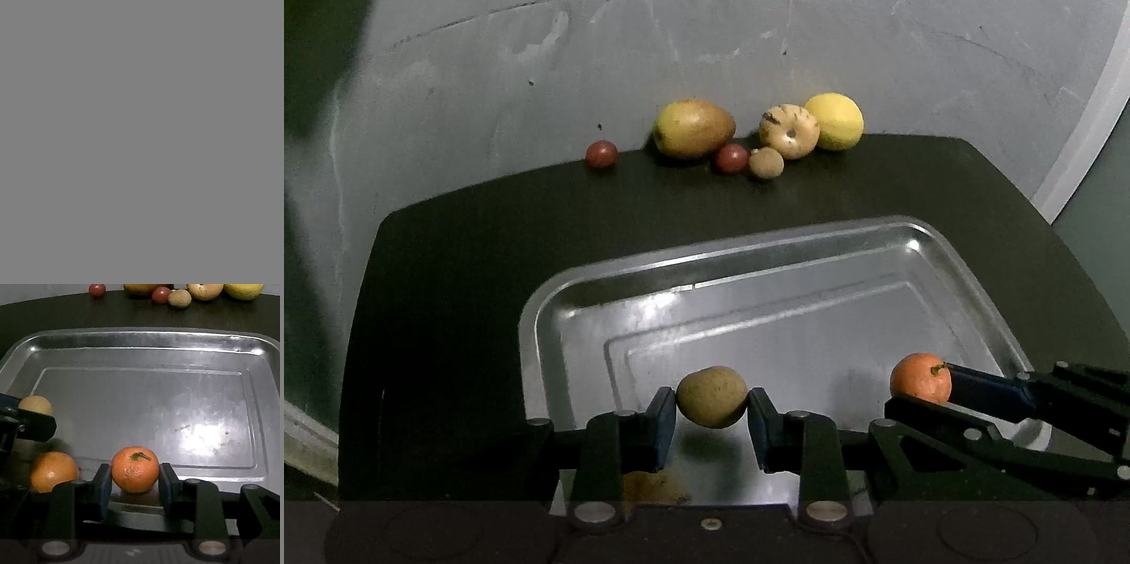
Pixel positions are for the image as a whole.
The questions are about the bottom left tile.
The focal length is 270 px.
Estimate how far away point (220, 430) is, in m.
0.204
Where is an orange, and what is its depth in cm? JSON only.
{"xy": [53, 471], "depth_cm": 16.1}
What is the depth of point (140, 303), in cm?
34.2
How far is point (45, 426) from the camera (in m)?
0.174
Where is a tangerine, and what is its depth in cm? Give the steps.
Pixel: (134, 469)
Endpoints: (134, 446), (136, 494)
Size in the image = √((136 - 134)² + (494 - 446)²) = 48 px
Physical size ≈ 2.6 cm
Depth = focal length × physical size / size in the image = 270 × 2.6 / 48 = 14.6 cm
